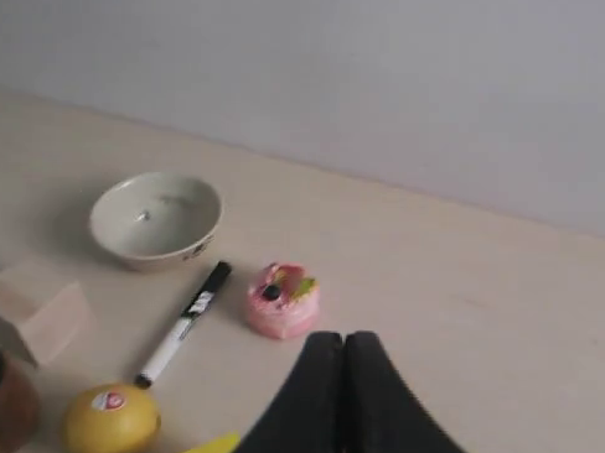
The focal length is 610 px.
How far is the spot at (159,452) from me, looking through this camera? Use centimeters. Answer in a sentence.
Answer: The range from the camera to the spot at (159,452) is 49.6 centimeters.
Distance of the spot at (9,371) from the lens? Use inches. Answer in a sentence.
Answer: Seen from the camera, the spot at (9,371) lies at a depth of 18.0 inches.
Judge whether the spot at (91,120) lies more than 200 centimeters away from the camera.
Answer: No
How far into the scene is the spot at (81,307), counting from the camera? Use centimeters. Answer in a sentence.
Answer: The camera is separated from the spot at (81,307) by 56.6 centimeters.
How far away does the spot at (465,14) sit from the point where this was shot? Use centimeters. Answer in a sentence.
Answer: The spot at (465,14) lies at roughly 54.4 centimeters from the camera.
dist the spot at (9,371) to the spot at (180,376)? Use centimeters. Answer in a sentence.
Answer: The distance separating the spot at (9,371) and the spot at (180,376) is roughly 13.7 centimeters.
